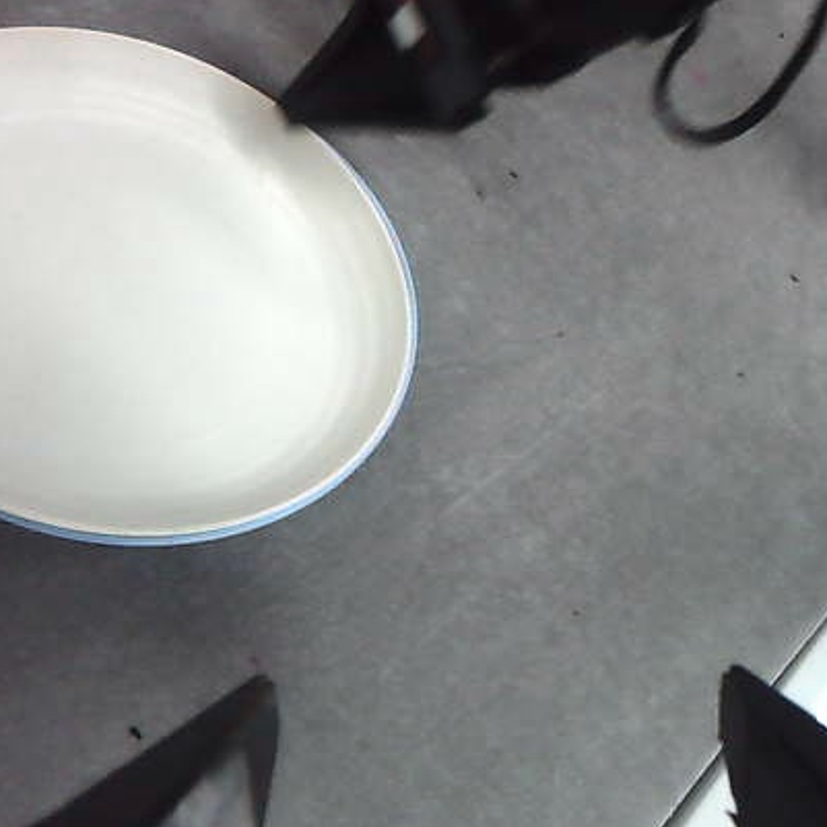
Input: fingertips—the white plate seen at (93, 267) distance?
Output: Measured at the fingertips, my distance to the white plate seen at (93, 267) is 26.6cm.
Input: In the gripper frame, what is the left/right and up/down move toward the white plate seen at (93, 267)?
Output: Aligning the claw with the white plate seen at (93, 267) in the end effector's frame takes 14.2cm left and 2.4cm up.
